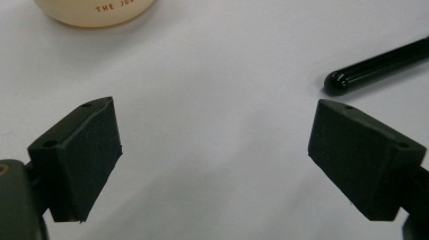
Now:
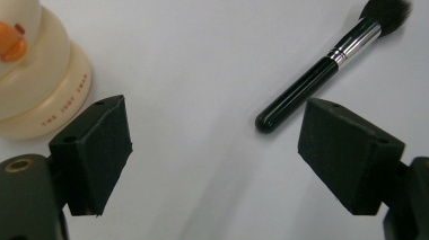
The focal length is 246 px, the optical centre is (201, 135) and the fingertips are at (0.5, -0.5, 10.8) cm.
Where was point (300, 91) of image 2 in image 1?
[381, 69]
